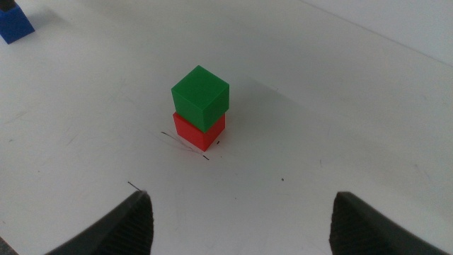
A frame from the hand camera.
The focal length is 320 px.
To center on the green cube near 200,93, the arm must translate left.
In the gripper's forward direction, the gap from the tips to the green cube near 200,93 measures 10.3 in.
